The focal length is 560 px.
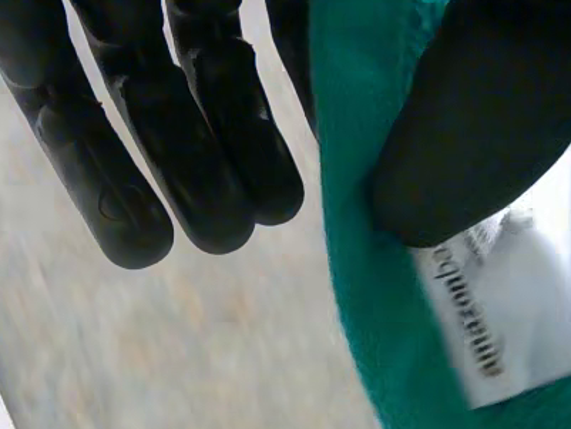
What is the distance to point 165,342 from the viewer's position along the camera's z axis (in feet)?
2.287

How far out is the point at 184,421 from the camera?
68.0 centimetres

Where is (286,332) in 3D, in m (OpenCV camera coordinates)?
(0.002, 0.150, 0.698)

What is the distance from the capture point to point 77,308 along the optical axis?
70.6 centimetres

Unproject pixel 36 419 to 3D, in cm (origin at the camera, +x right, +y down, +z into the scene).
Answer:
(-31.4, 25.9, 68.2)

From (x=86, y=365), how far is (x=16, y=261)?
16.3 centimetres

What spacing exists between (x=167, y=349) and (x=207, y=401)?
0.082 meters

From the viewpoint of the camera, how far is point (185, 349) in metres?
0.695

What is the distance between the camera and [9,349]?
69.8 centimetres

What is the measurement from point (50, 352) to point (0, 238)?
0.163 m

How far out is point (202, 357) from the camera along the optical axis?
0.694 meters

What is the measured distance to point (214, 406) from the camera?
682mm

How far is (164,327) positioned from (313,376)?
0.654ft

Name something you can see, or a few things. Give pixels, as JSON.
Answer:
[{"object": "label", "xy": [526, 298]}]

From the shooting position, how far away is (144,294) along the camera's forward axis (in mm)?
708
